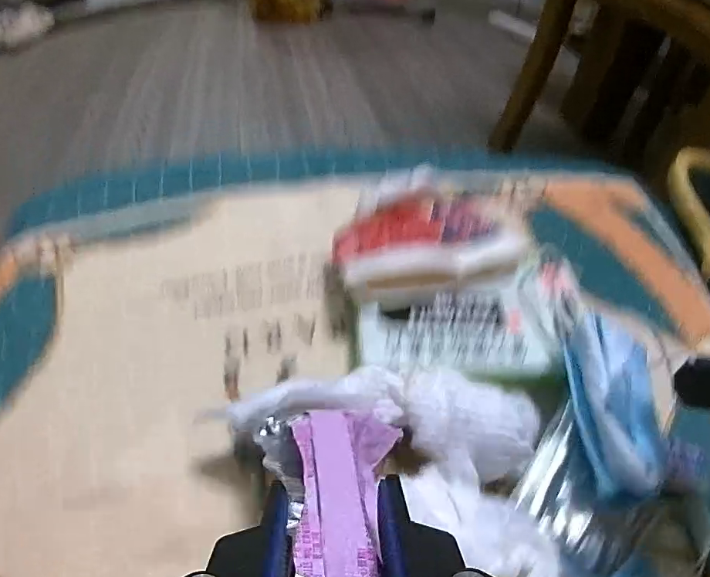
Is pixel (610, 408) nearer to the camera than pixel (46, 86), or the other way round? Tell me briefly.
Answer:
Pixel (610, 408), I think.
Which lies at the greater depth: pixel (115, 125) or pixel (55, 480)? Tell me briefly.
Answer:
Farther: pixel (115, 125)
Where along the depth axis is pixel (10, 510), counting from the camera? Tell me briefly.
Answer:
About 15.2 cm from the camera.
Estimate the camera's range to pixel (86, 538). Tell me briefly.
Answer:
15.2 cm or so.
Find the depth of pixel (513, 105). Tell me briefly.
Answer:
Depth: 72.5 cm.
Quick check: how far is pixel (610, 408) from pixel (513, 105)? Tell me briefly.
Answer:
~67.6 cm
